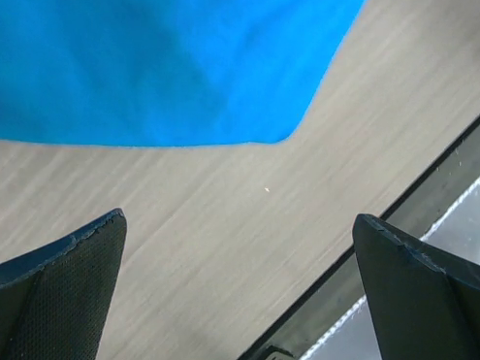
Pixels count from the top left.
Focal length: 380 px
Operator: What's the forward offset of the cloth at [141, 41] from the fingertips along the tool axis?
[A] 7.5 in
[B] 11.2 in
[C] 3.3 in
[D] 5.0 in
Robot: C
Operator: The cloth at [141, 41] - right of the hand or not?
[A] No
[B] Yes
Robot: A
